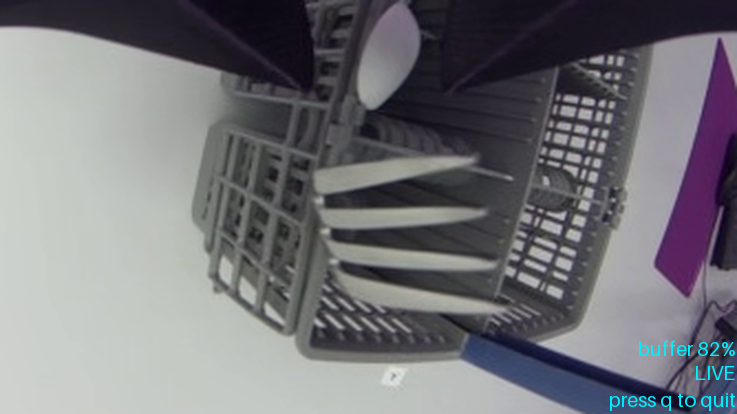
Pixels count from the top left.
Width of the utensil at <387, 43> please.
1.3 cm
